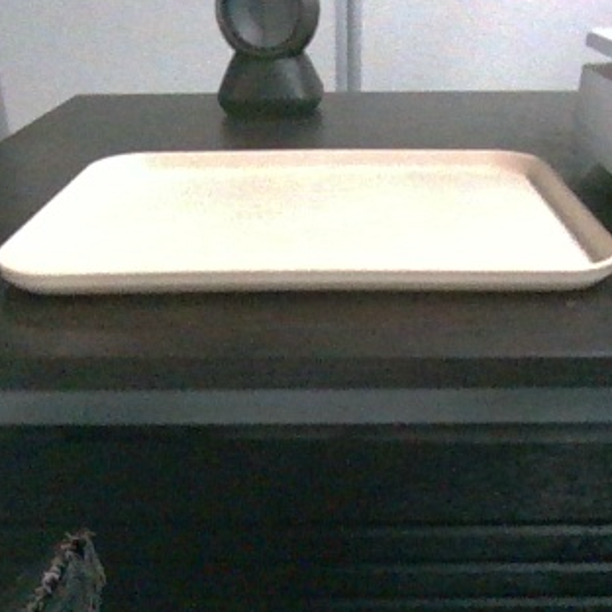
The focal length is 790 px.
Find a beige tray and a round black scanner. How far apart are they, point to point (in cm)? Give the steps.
Beige tray: pixel (312, 220), depth ≈ 46.3 cm
Round black scanner: pixel (267, 32), depth ≈ 71.8 cm
Difference across the image ≈ 23.5 cm
Depth difference = 71.8 − 46.3 = 25.5 cm
Straight-line distance = √(difference across the image² + depth difference²) = √(23.5² + 25.5²) = 34.7 cm
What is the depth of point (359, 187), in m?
0.516
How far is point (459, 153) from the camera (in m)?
0.556
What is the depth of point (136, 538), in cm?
36.1
